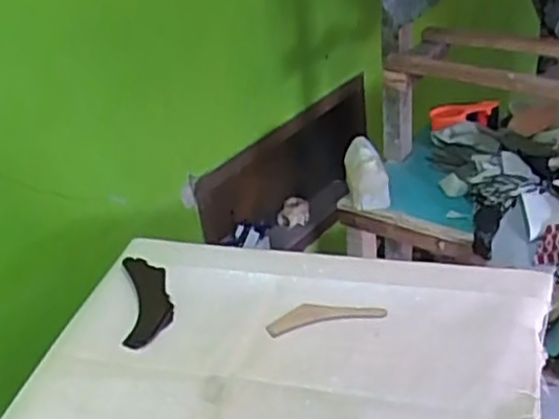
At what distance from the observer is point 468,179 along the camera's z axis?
4.382 ft

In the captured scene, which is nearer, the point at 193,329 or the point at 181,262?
the point at 193,329

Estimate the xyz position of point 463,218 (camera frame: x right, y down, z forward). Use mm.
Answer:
(335, 16, 1292)

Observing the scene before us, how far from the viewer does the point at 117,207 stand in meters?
1.366

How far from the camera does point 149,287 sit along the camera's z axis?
1028mm

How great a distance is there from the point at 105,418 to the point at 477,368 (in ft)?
1.431

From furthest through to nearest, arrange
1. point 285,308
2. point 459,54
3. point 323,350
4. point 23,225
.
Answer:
point 459,54
point 23,225
point 285,308
point 323,350

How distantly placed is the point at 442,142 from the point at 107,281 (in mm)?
789

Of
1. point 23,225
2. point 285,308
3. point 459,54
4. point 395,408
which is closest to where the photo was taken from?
point 395,408

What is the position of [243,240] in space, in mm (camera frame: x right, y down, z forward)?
(-89, 77, 1789)

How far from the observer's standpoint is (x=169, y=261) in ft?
3.477

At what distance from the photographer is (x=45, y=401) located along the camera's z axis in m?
0.854

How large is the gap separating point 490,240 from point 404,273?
0.291 m

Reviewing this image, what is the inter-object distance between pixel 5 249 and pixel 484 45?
97.8 centimetres

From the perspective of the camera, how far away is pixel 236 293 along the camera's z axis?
3.306ft

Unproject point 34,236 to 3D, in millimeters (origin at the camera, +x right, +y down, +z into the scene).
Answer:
(-430, 47, 1272)

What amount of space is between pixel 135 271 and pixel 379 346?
383 millimetres

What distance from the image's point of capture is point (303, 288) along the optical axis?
0.985 metres

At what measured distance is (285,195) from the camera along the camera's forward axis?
1.979 meters

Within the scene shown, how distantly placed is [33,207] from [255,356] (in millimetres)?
566

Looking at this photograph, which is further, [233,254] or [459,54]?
[459,54]

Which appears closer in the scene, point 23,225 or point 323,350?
point 323,350

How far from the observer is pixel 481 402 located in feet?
2.574
